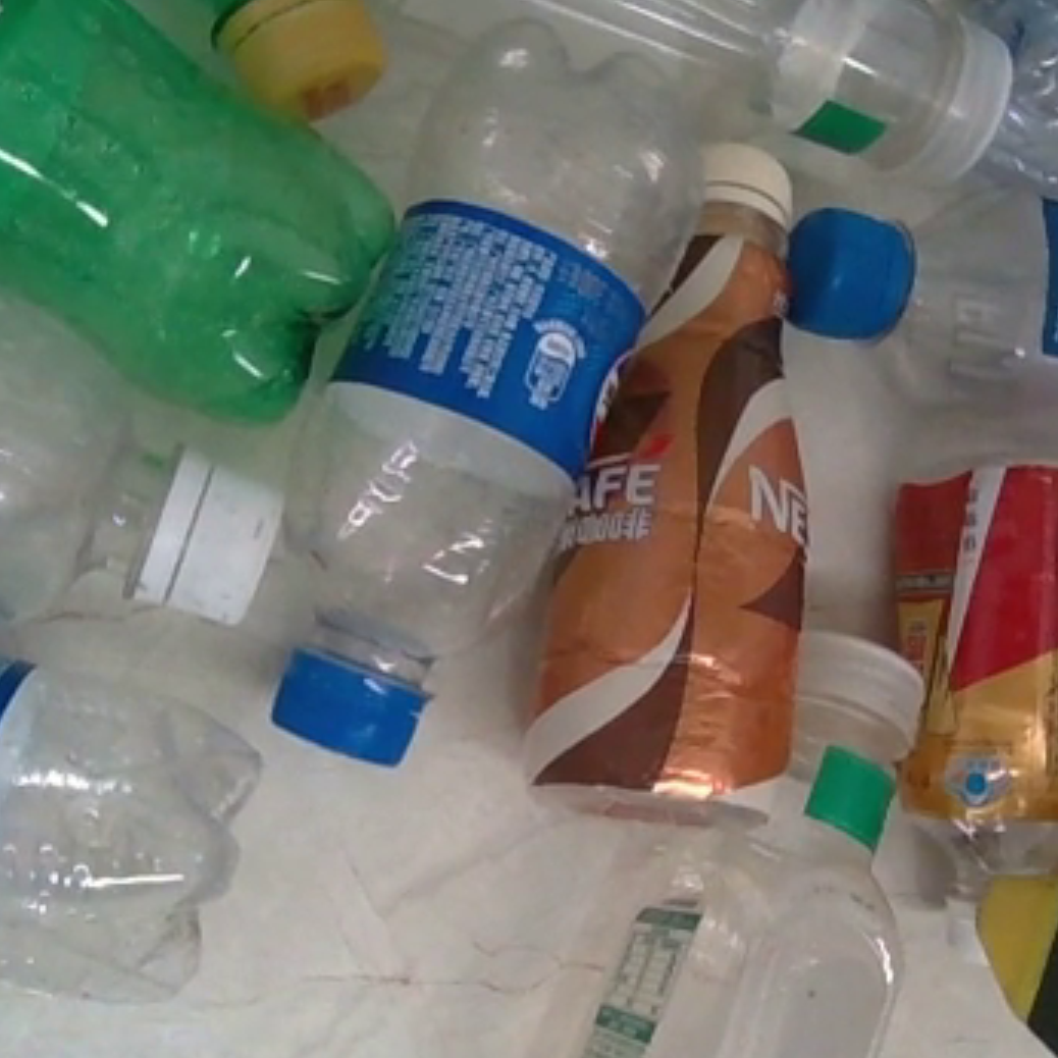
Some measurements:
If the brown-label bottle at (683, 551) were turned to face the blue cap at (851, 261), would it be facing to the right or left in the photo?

right

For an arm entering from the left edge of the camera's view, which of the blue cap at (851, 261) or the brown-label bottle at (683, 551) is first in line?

the brown-label bottle

